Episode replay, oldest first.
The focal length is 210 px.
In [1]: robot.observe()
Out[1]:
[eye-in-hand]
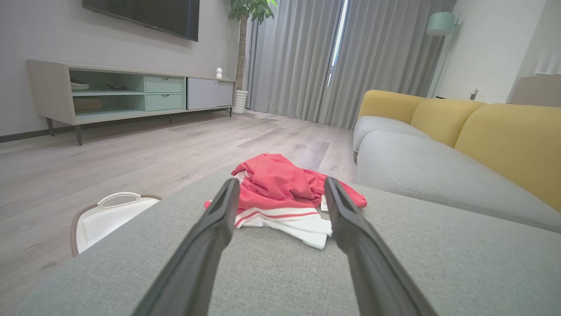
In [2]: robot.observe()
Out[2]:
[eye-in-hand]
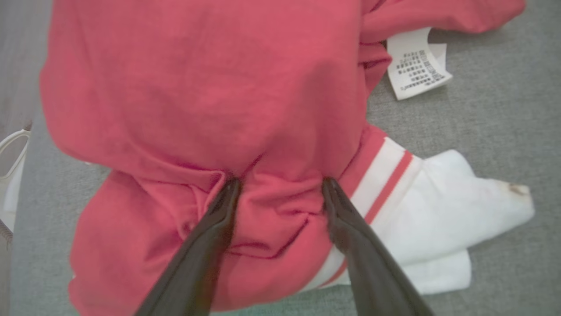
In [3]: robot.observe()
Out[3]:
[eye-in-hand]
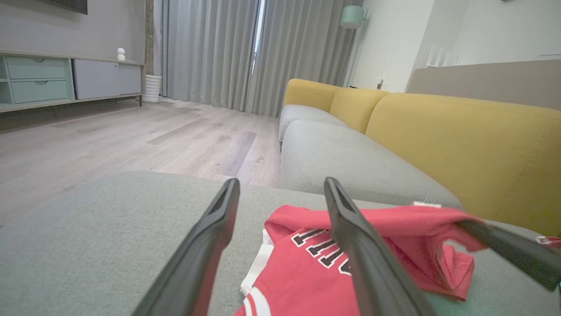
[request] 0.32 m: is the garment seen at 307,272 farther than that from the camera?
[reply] no
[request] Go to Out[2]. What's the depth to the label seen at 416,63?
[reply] The distance from the camera to the label seen at 416,63 is 0.12 m.
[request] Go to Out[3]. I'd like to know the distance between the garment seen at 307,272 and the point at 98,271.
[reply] The 3D distance between the garment seen at 307,272 and the point at 98,271 comes to 0.21 m.
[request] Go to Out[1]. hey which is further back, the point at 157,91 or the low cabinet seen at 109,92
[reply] For the point at 157,91 versus the low cabinet seen at 109,92, the deeper object is the point at 157,91.
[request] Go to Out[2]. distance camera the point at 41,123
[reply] The picture puts the point at 41,123 at a depth of 0.15 m.
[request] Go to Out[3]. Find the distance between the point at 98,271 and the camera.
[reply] The camera is separated from the point at 98,271 by 0.21 m.
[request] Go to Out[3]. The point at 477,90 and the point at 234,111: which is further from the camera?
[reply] Comparing how far the point at 477,90 and the point at 234,111 are from the camera, the farther is the point at 234,111.
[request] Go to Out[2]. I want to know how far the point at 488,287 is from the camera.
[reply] From the lens, the point at 488,287 is about 0.10 m away.
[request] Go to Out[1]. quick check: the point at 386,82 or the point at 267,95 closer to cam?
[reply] Of the point at 267,95 and the point at 386,82, the one nearer the lens is the point at 386,82.
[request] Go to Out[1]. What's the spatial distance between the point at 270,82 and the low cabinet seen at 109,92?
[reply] Between the point at 270,82 and the low cabinet seen at 109,92, the distance is 2.69 m.
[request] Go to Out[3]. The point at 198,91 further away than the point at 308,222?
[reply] yes
